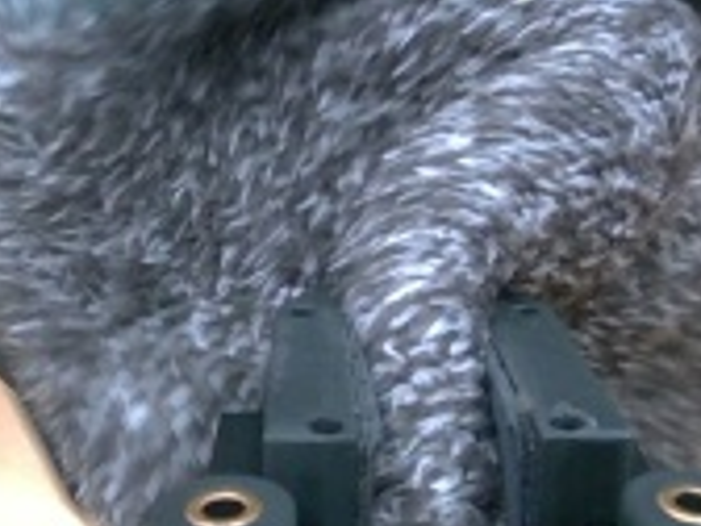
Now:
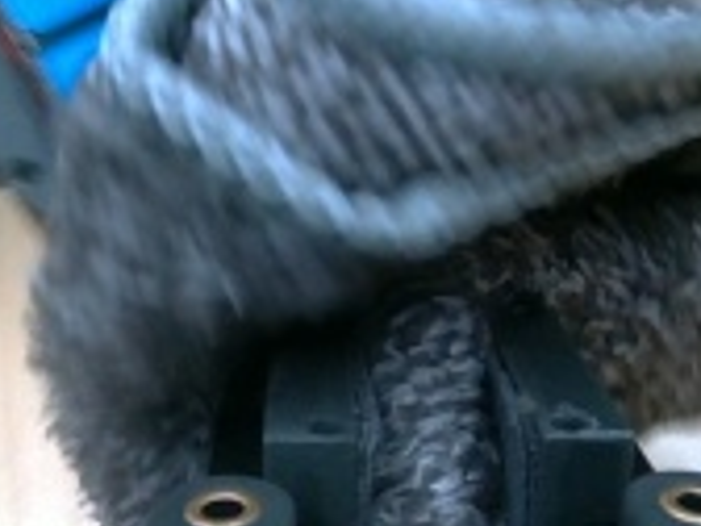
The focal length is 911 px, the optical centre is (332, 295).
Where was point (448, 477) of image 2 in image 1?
moved
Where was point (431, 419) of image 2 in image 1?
moved
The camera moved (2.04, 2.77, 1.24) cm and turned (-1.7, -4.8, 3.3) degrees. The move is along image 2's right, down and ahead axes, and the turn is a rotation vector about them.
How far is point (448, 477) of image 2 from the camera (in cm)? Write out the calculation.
Match in image 1: it moved, so can't triangulate
Estimated depth ~ 7.8 cm
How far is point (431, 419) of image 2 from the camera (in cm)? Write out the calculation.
Match in image 1: it moved, so can't triangulate
Estimated depth ~ 8.0 cm
